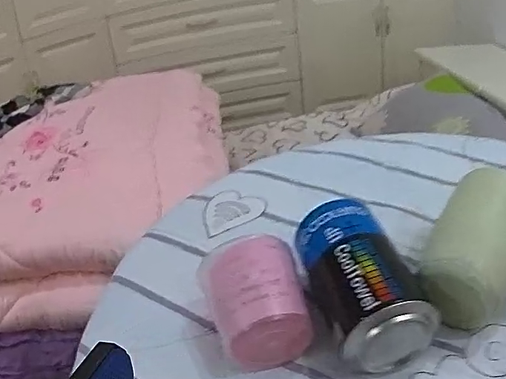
Does the pink canister at <251, 287> surpass 2.4 centimetres in width?
A) Yes
B) No
Answer:
A) Yes
Need depth of the pink quilt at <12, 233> from the camera.
A) 23.8 centimetres
B) 121.5 centimetres
C) 70.6 centimetres
D) 41.0 centimetres
Answer:
C) 70.6 centimetres
how far apart the pink canister at <251, 287> and the pink quilt at <12, 233>
A) 41.6 centimetres
B) 67.1 centimetres
C) 25.8 centimetres
D) 108.3 centimetres
Answer:
B) 67.1 centimetres
The length of the pink canister at <251, 287> is what?
A) 5.3 centimetres
B) 8.7 centimetres
C) 14.3 centimetres
D) 3.2 centimetres
Answer:
B) 8.7 centimetres
If I'm looking through this camera, how far away is the pink canister at <251, 287>?
A) 55.5 centimetres
B) 110.5 centimetres
C) 27.9 centimetres
Answer:
C) 27.9 centimetres
